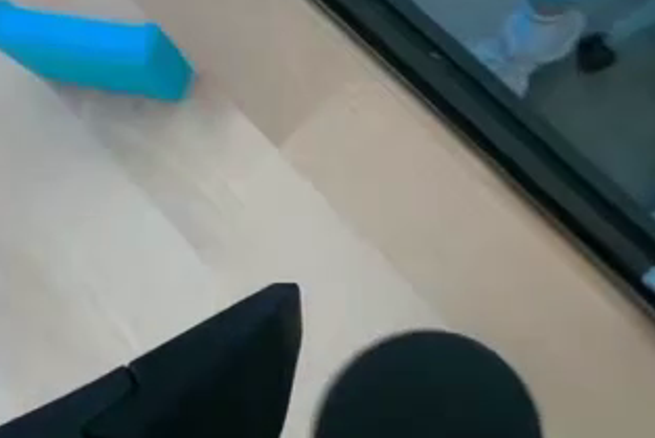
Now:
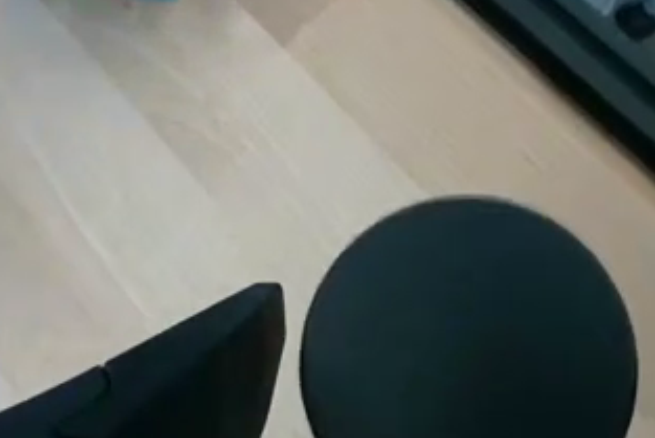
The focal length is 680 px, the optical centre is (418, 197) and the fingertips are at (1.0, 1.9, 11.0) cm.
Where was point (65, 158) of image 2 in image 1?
[89, 244]
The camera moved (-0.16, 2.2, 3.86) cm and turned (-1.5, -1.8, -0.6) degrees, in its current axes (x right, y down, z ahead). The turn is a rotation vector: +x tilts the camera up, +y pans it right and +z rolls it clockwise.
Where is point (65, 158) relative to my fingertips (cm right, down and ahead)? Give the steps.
In image 1: (89, 244)
Lens distortion: small
With the camera's turn undone = (89, 244) rotated by (1.5, 1.8, 0.6) degrees = (115, 222)
Parallax in y = 222 − 158 = 64 px
Pixels from centre = 222 − 197 = 25 px
Depth = (focal length × move down − pixels from centre × move ahead) ÷ parallax = (680 × 2.2 − 25 × 3.86) ÷ 64 = (1496 − 96.5) ÷ 64 = 1399.5 ÷ 64 = 21.9 cm
Right of the camera = (x − centre x) × depth ÷ focal length = (65 − 418) × 21.9 ÷ 680 = -11.4 cm
Down from the camera = (y − centre y) × depth ÷ focal length = (158 − 197) × 21.9 ÷ 680 = -1.3 cm
From the fingertips = (right, down, depth) − fingertips = (-11.4, -1.3, 21.9) − (1.0, 1.9, 11.0) = (-12.4, -3.2, 10.9) cm
Between the fingers? no
